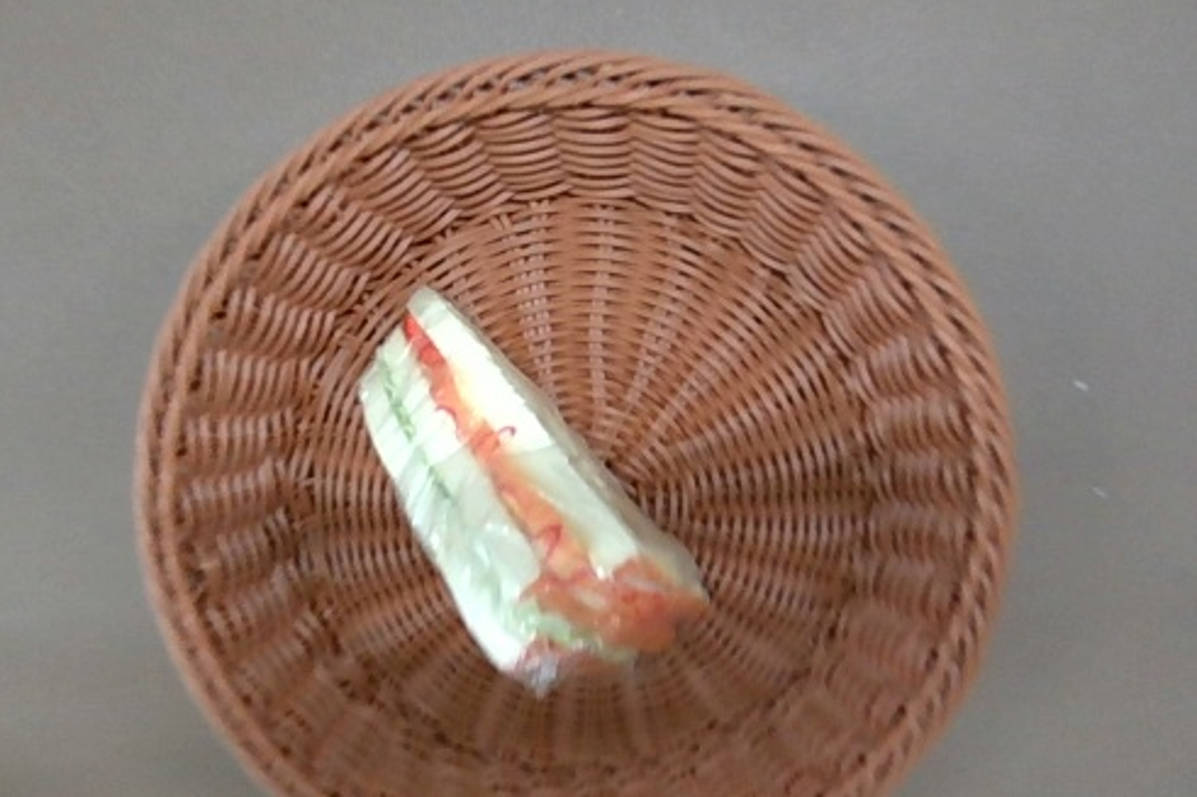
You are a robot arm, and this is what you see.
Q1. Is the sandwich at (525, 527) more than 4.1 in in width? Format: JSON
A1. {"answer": false}

